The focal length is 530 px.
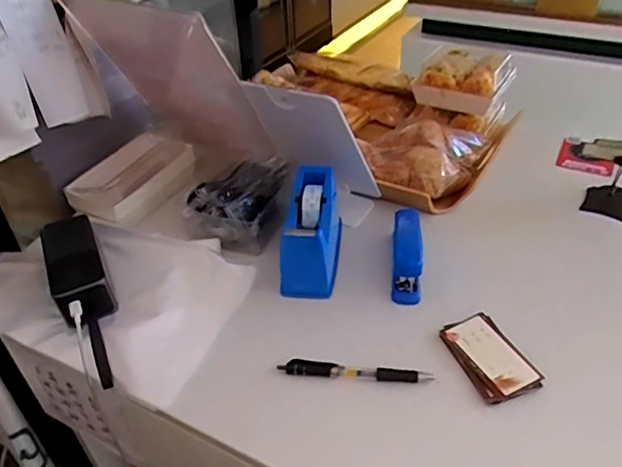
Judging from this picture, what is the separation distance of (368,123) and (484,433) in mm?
498

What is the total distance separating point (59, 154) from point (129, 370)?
12.48 inches

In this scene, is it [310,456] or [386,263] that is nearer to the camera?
[310,456]

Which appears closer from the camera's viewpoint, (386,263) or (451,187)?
(386,263)

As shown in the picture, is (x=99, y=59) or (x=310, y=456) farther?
(x=99, y=59)

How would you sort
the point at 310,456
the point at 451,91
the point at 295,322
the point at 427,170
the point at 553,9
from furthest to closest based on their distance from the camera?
the point at 553,9, the point at 451,91, the point at 427,170, the point at 295,322, the point at 310,456

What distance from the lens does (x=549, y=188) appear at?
0.699m

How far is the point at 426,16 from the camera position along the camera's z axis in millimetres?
2098

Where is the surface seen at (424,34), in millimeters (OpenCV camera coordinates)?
(457, -802, 2140)

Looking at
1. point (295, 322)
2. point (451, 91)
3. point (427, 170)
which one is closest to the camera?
point (295, 322)

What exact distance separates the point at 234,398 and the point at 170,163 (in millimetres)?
344

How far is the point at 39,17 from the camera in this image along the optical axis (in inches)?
20.59

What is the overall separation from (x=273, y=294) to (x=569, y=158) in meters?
0.491

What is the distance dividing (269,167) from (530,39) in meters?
1.551

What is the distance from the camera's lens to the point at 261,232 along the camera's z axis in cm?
63.8

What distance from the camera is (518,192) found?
0.680m

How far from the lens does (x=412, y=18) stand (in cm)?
218.5

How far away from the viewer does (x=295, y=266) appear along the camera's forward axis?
1.842ft

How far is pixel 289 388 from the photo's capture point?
1.639ft

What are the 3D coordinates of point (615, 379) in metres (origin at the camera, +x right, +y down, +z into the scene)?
(0.318, 0.153, 0.555)

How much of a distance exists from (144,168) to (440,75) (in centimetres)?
43.0

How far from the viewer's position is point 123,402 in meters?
0.507

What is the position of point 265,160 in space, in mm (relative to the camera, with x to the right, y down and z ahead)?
(-59, -96, 699)
